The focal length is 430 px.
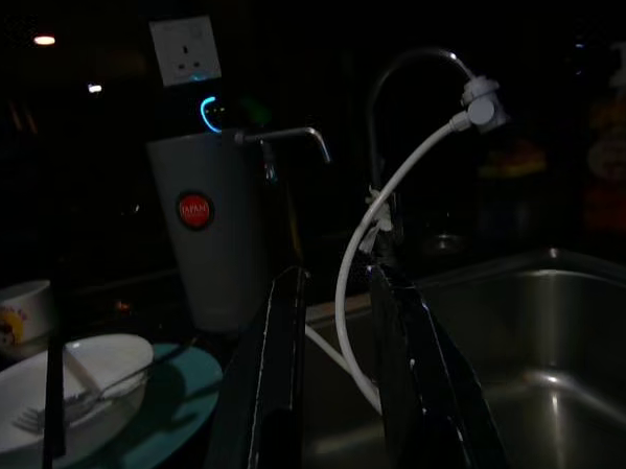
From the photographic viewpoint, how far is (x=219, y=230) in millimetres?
488

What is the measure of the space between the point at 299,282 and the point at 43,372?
0.416 metres

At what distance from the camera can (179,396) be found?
39.3 centimetres

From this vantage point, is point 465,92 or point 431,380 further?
point 465,92

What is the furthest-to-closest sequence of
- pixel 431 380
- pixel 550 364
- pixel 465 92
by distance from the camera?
pixel 550 364 → pixel 465 92 → pixel 431 380

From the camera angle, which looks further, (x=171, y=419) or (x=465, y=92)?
(x=465, y=92)

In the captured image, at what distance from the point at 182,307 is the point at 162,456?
33.2cm

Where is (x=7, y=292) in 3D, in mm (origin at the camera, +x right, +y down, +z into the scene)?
(-409, 78, 562)

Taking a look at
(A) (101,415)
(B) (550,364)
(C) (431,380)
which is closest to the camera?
(C) (431,380)

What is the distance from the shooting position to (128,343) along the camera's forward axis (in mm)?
418

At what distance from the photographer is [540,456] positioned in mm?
552

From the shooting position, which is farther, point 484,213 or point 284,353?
point 484,213

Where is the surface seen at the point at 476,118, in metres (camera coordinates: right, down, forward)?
(0.181, -0.130, 0.473)

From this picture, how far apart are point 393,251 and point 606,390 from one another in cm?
34.1

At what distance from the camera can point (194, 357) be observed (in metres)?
0.437

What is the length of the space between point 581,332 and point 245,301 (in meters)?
0.474

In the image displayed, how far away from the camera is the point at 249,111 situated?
1.894 ft

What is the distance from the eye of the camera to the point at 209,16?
579 millimetres

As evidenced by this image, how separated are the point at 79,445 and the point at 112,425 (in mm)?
25

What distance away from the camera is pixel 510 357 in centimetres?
65.2

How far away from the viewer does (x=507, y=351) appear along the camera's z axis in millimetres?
649

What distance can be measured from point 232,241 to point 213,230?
0.026 meters

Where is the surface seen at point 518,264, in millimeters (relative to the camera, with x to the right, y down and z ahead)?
(314, 46, 653)
